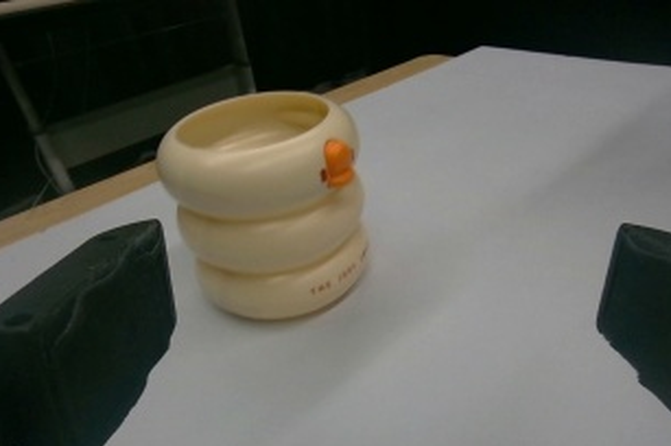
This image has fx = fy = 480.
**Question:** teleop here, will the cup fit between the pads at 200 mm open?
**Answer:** Yep

